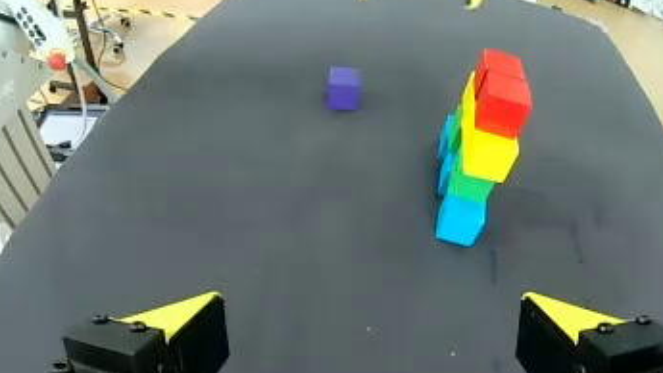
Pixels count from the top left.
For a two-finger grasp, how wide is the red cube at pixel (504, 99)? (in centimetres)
3.5
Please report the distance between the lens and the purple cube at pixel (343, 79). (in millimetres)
384
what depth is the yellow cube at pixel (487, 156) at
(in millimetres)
264
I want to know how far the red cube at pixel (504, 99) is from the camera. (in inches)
9.8
